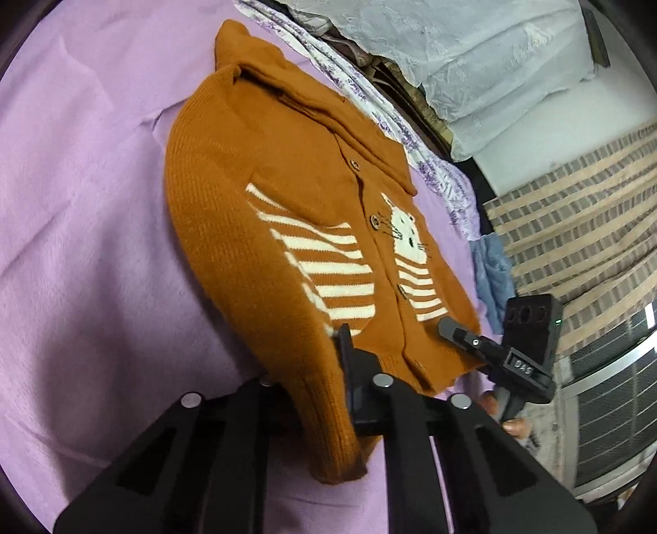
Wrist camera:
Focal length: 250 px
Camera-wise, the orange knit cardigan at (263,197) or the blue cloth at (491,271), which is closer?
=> The orange knit cardigan.
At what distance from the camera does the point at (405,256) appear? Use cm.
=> 22 centimetres.
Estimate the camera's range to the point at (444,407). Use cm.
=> 7 centimetres.
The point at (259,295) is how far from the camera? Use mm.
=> 80 millimetres.
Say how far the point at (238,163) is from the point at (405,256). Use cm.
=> 16 centimetres.
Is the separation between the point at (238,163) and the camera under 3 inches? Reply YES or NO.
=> NO.
